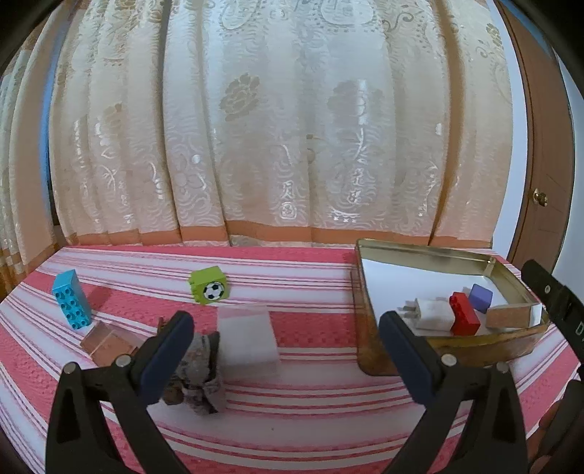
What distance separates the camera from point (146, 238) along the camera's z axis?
15.09 inches

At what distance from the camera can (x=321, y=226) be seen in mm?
402

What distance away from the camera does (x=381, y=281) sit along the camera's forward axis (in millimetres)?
292

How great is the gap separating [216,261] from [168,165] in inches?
7.18

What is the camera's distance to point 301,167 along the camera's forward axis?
33.8 centimetres

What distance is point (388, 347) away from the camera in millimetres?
91

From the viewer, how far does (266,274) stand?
0.319 metres

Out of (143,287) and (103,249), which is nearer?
(143,287)

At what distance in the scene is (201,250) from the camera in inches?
14.91

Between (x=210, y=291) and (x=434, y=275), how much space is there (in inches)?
13.34

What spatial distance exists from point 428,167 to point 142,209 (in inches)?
21.49

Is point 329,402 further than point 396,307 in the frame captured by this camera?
No

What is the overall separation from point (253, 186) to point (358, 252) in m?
0.205

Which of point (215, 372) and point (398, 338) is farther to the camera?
point (215, 372)

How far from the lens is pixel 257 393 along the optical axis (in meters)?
0.154

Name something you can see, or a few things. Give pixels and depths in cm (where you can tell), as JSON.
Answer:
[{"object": "clear pinkish block", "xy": [110, 345]}, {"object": "purple block", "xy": [481, 297]}, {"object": "patterned curtain", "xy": [256, 128], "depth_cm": 31.3}, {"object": "blue studded brick", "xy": [71, 300]}, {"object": "metal tin", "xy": [438, 255], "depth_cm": 30.6}, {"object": "white plug adapter", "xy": [433, 313], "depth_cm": 20.0}]

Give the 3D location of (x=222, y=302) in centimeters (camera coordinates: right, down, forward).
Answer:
(-7.6, 6.5, 25.9)

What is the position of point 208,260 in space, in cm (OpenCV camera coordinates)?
(-12.6, 1.8, 34.9)
